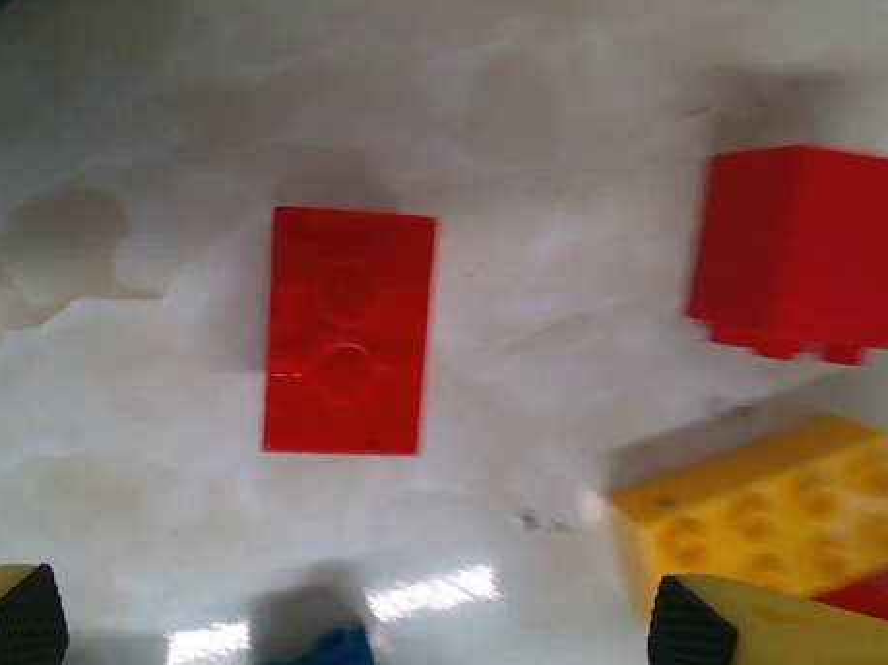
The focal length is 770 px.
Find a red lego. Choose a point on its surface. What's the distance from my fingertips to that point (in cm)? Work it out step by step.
Where the fingertips would meet: at (358, 608), depth ≈ 9.4 cm
Red lego: at (349, 270), depth ≈ 14.7 cm
Ahead = object depth - fingertip depth = 14.7 - 9.4 = 5.3 cm
Right of the fingertips ≈ -0.1 cm
Down from the fingertips ≈ -4.6 cm
Straight-line distance = √(ahead² + right² + down²) = √(5.3² + (-0.1)² + (-4.6)²) = 7.0 cm
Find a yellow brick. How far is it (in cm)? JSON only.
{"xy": [797, 512], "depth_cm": 17.1}
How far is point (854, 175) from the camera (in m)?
0.15
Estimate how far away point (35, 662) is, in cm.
8.7
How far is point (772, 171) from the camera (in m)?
0.15
